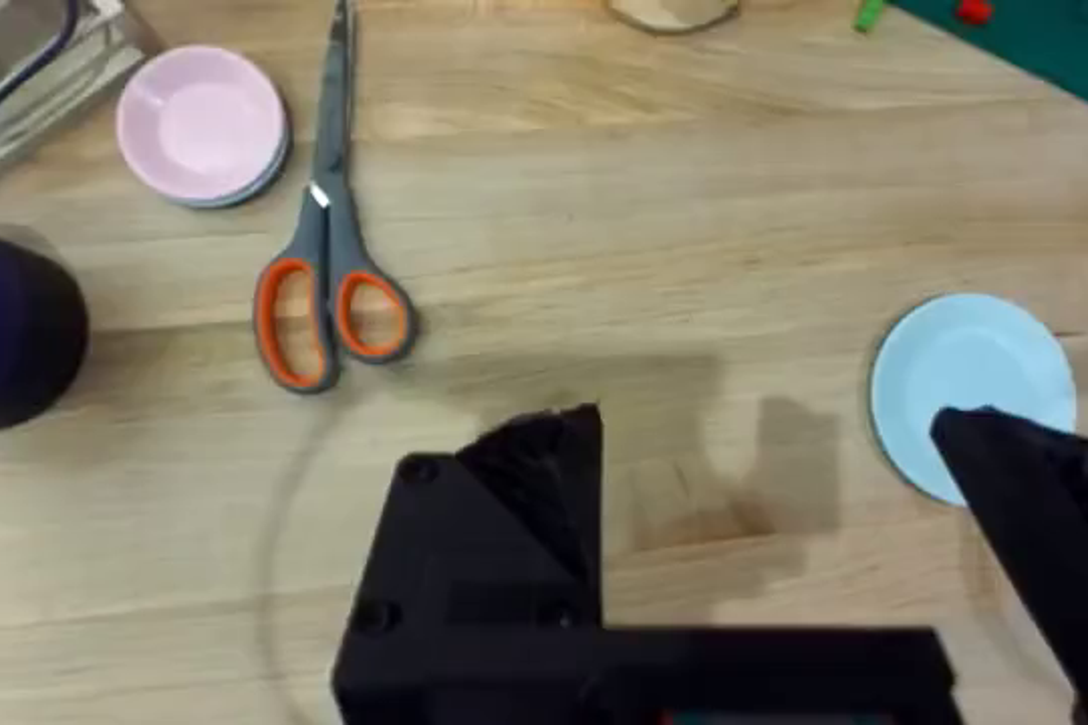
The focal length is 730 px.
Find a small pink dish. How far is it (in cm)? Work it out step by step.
Location: (208, 123)
Opposite edges: (143, 65), (264, 186)
Apparent size = √((264 − 143)² + (186 − 65)²) = 171 px
Actual size ≈ 8.6 cm
Depth = focal length × actual size / apparent size = 730 × 8.6 / 171 = 36.7 cm
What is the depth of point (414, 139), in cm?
39.3
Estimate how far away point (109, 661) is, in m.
0.352
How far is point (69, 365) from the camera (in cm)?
35.8
